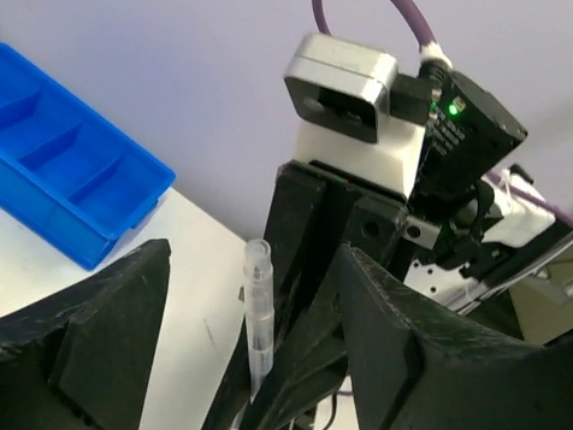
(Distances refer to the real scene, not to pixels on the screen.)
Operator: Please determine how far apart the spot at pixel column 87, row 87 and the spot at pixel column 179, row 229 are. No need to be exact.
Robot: About 0.32 m apart.
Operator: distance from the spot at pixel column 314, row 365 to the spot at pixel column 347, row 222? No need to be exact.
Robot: Best guess: 0.07 m.
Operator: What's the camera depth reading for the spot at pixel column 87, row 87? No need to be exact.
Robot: Approximately 0.85 m.
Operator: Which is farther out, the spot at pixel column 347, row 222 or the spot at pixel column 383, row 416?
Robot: The more distant is the spot at pixel column 347, row 222.
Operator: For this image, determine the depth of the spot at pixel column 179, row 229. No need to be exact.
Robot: Maybe 0.81 m.
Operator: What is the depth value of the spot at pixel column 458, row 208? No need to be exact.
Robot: The camera is 0.32 m from the spot at pixel column 458, row 208.
